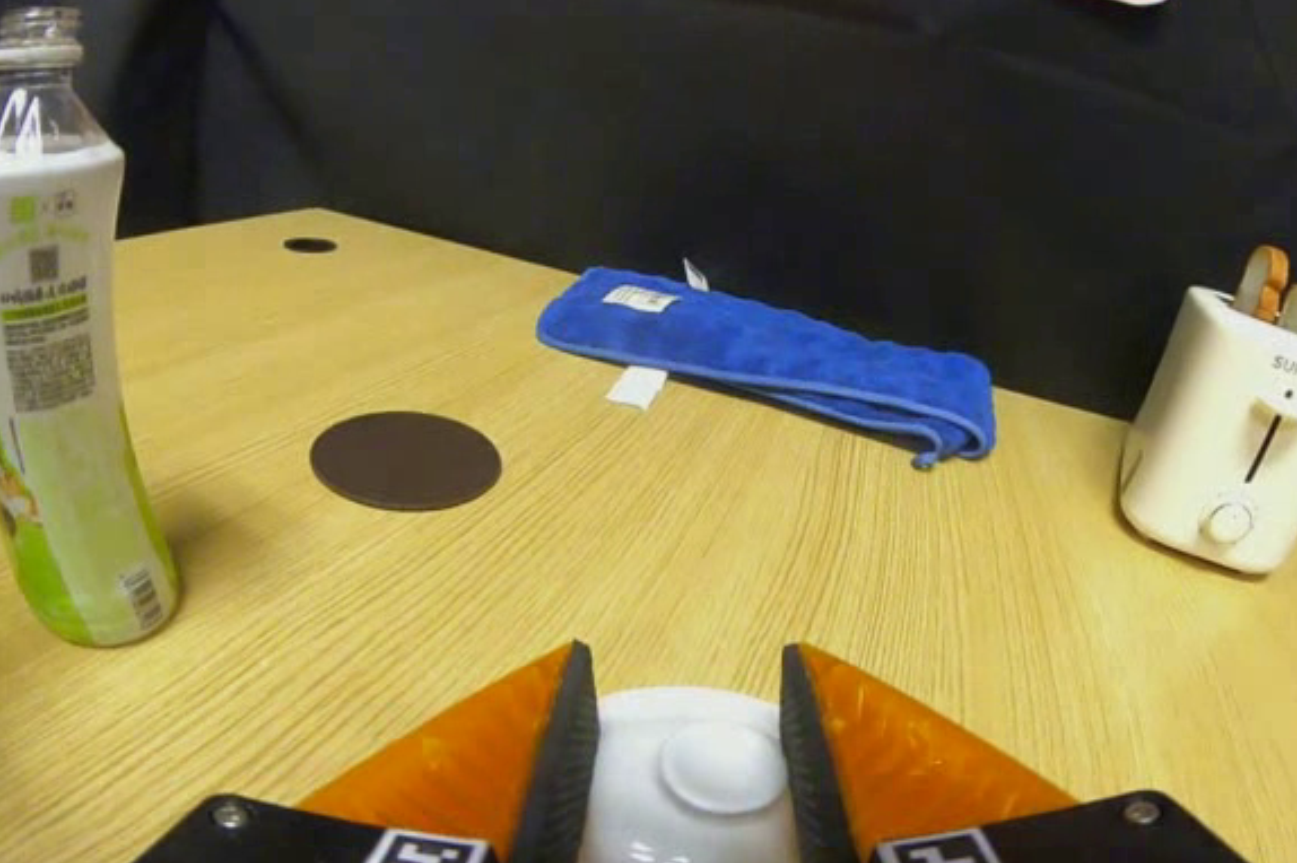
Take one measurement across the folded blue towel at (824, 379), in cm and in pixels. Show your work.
Physical size ~ 32.1 cm
Edge pixels: (545, 309), (994, 423)
Size in the image = sqrt((994 - 545)**2 + (423 - 309)**2) = 463 px
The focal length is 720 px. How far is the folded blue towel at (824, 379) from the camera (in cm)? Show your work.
Depth = focal length * physical size / size in the image = 720 * 32.1 / 463 = 49.9 cm
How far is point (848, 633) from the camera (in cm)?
24.8
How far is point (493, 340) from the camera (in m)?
0.481
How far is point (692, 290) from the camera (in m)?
0.567
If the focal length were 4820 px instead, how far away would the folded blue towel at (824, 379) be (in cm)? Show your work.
Depth = focal length * physical size / size in the image = 4820 * 32.1 / 463 = 334.2 cm
